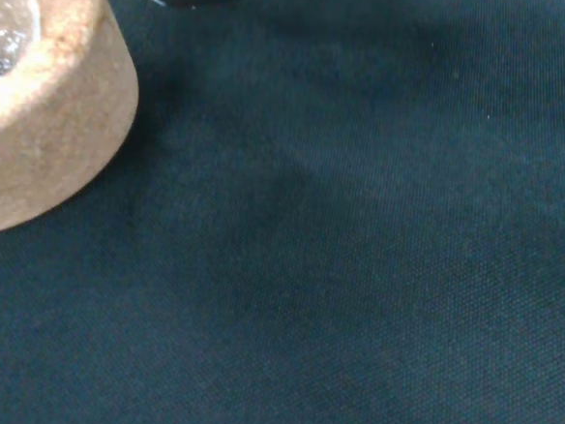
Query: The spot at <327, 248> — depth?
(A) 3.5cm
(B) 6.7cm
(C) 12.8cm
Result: C
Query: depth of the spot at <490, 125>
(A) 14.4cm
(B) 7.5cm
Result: A
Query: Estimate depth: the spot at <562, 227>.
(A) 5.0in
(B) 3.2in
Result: A
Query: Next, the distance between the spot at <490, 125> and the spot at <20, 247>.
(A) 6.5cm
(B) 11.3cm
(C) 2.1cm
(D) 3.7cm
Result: B
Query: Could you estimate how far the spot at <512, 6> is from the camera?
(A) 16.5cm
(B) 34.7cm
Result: A
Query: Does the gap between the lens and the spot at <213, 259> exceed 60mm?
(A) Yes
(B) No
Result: A
